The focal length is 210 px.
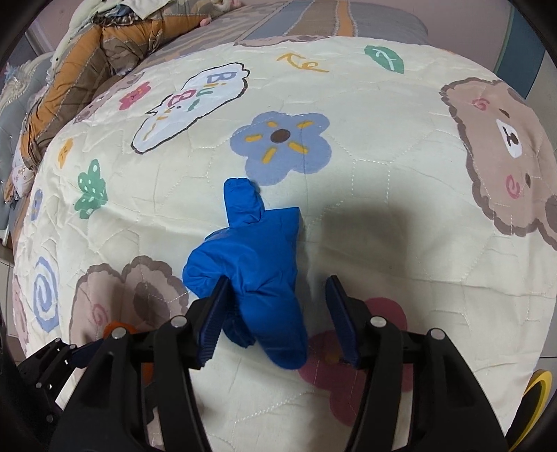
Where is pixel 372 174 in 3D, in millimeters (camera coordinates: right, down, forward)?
(61, -34, 130)

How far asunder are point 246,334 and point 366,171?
125 mm

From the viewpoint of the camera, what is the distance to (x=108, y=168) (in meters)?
0.207

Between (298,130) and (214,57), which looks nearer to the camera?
(298,130)

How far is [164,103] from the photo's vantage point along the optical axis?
0.796ft

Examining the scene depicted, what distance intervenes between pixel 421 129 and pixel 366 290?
0.129m

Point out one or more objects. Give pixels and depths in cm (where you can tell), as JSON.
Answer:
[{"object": "peel", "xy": [113, 327]}, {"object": "yellow-rimmed bin", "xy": [536, 386]}, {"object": "crumpled blue glove", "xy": [254, 264], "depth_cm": 10.7}]

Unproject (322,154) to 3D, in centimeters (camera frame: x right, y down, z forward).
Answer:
(2.9, -4.8, 13.7)

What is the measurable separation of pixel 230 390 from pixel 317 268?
10.3 centimetres

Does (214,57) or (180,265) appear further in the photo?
(214,57)

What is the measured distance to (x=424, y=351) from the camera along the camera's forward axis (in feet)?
0.191

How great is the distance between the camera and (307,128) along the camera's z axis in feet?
0.487

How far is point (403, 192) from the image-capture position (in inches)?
4.95

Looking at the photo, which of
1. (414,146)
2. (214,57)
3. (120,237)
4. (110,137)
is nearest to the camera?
(414,146)

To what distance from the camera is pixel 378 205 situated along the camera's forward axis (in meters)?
0.129

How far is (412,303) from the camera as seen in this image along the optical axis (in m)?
0.105

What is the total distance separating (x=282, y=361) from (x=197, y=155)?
0.551 feet

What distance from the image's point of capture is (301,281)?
5.00 inches
